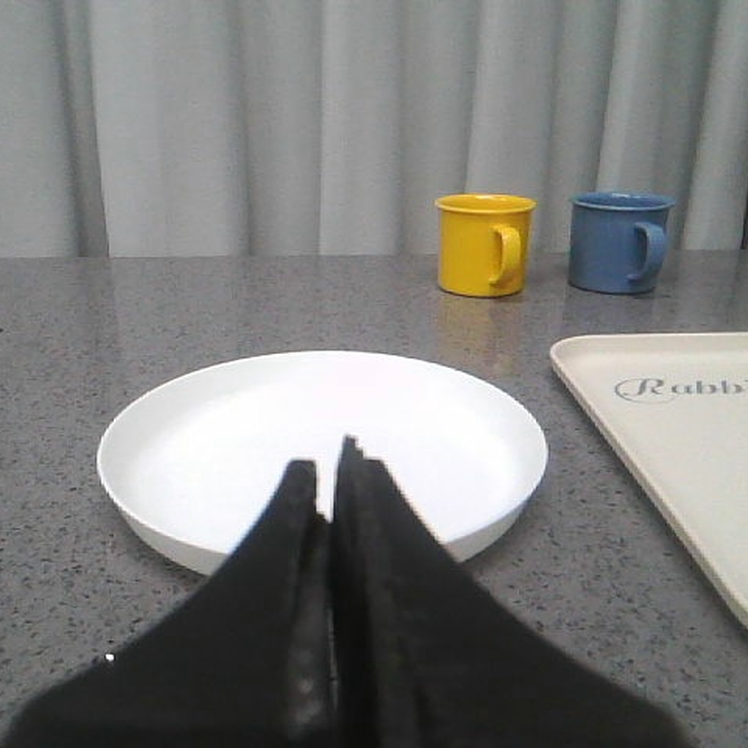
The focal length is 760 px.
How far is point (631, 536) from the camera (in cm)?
28.6
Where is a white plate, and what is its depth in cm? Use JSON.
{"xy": [200, 452], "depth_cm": 34.8}
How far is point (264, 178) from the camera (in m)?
0.720
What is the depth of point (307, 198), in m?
0.724
